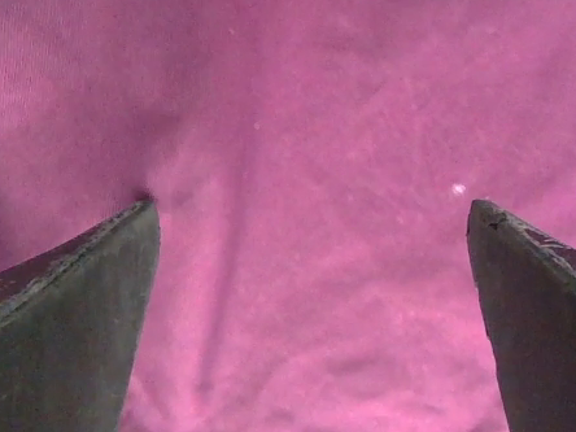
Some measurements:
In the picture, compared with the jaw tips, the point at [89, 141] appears higher.
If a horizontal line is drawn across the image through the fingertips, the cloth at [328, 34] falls above it.
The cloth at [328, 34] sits 5.7cm from the gripper's fingertips.
